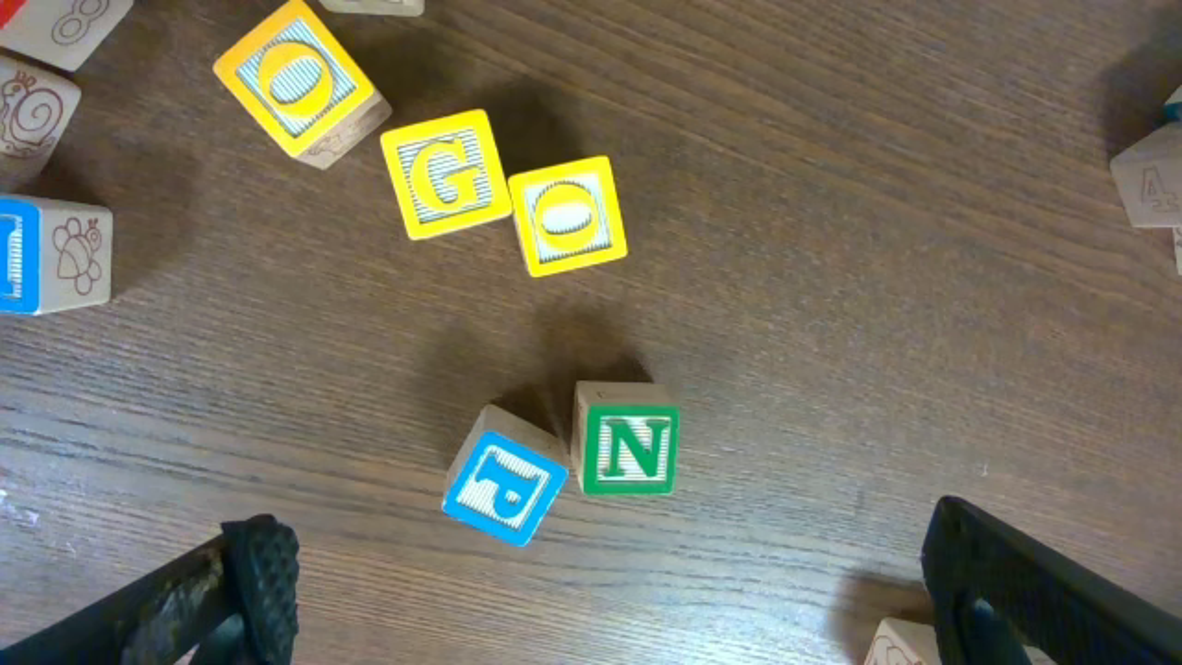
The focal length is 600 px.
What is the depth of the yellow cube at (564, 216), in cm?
17.8
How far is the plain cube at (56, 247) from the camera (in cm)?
16.5
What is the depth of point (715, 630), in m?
0.240
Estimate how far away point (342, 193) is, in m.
0.194
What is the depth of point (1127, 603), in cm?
6.2
